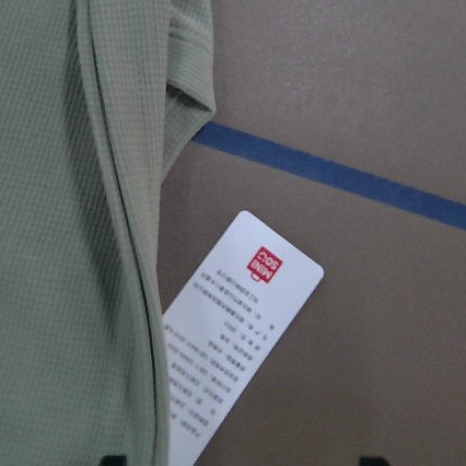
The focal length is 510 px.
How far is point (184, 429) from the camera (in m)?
0.181
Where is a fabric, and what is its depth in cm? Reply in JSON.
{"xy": [31, 80], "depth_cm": 18.4}
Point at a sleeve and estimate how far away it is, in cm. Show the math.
Pixel: (189, 67)
Edge pixels: (168, 57), (213, 59)
Apparent span = √((213 - 168)² + (59 - 57)²) = 45 px
True span ≈ 1.8 cm
Depth = focal length · true span / apparent span = 510 · 1.8 / 45 = 20.4 cm
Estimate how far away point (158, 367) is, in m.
0.168
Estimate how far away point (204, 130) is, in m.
0.194
